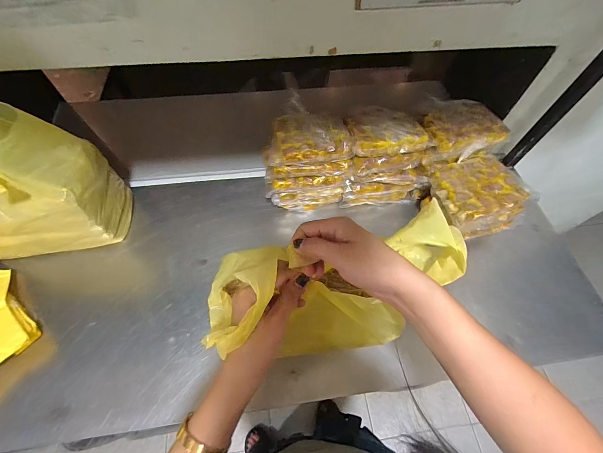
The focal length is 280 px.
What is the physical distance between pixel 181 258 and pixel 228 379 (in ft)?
1.275

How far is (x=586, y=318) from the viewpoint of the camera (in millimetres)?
530

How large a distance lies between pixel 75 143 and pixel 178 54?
0.731 ft

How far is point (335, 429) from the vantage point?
1.064 meters

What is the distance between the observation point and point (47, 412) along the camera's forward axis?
1.420 feet

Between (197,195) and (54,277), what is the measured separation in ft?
1.003

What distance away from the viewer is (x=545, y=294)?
562 mm

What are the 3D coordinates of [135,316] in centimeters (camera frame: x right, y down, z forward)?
(-30.8, 16.7, 52.7)

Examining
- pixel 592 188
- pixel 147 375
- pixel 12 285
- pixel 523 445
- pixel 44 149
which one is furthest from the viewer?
pixel 592 188

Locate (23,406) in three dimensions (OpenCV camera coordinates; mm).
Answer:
(-429, 277, 438)

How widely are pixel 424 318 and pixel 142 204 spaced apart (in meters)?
0.606

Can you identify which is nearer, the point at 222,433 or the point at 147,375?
the point at 222,433

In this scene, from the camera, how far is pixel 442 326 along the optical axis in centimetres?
24.0

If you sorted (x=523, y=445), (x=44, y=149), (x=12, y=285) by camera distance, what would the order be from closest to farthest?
(x=523, y=445) < (x=44, y=149) < (x=12, y=285)

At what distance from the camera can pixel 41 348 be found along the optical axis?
0.489m

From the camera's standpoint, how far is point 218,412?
244 mm

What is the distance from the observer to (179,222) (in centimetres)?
61.5

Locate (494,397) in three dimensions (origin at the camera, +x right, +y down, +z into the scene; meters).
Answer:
(0.160, 0.142, 0.237)

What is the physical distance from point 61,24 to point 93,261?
399 mm

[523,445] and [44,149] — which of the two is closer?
[523,445]

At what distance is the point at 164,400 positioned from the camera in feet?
1.506

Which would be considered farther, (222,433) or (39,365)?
(39,365)

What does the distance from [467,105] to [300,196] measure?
382mm
